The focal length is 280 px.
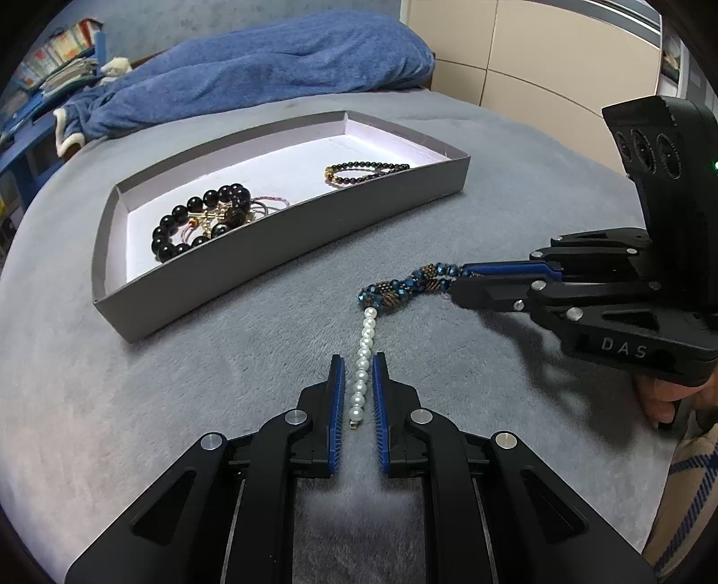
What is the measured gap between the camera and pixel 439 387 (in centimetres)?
11.1

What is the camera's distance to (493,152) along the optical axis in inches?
14.09

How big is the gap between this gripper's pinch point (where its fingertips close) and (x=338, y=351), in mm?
17

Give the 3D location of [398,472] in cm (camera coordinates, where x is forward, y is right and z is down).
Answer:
(6.5, 1.1, 4.9)

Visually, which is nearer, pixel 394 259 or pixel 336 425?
pixel 336 425

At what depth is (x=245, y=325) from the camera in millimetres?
127

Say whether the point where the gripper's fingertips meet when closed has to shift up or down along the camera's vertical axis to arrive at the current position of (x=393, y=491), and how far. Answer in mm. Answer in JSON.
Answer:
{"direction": "down", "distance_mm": 36}

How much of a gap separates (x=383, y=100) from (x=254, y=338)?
0.747m

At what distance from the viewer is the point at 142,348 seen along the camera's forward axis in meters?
0.111

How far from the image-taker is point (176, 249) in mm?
142

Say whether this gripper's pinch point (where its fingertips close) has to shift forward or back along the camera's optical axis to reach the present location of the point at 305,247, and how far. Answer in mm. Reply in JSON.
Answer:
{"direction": "forward", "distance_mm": 26}

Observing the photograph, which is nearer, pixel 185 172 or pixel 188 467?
pixel 188 467

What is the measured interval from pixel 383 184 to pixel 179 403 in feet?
0.536

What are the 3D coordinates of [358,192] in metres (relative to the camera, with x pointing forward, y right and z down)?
(0.153, -0.001, -0.061)

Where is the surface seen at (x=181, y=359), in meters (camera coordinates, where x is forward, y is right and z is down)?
(0.111, -0.086, 0.030)

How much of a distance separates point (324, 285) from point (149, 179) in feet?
0.740

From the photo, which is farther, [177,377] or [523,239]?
[523,239]

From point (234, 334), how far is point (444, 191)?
193 mm

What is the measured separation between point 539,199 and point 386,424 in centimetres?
30.7

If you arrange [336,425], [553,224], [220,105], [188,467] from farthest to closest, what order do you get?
1. [220,105]
2. [553,224]
3. [336,425]
4. [188,467]

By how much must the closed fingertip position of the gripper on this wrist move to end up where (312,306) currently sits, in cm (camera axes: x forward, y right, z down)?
(0.7, -2.3, -3.0)

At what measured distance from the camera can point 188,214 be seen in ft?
0.605

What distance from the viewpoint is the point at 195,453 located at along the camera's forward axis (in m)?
0.057

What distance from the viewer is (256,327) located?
12.7 centimetres

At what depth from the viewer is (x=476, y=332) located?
13.1cm

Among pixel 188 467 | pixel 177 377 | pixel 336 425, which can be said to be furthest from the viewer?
pixel 177 377

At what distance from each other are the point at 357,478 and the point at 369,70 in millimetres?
1035
